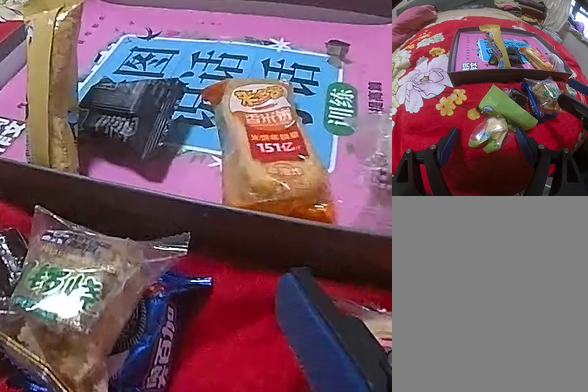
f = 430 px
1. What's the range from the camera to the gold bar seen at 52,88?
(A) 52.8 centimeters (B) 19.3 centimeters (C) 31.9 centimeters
(B)
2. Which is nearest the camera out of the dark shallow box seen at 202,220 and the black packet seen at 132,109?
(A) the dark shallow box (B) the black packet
(A)
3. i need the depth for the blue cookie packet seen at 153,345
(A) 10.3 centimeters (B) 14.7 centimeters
(B)
